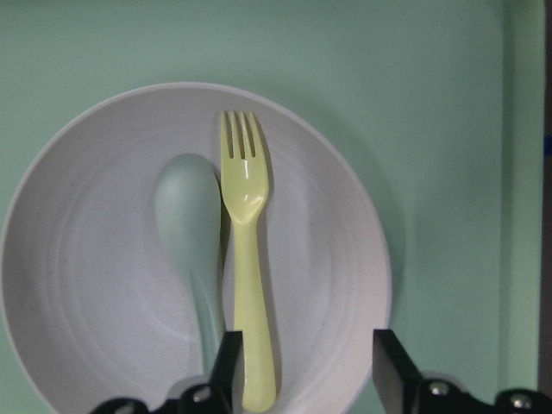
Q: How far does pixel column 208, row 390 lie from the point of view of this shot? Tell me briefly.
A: Close to 115 mm.
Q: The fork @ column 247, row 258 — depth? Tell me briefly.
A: Roughly 213 mm from the viewpoint.
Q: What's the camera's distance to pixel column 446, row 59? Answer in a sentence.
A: It's roughly 210 mm from the lens.
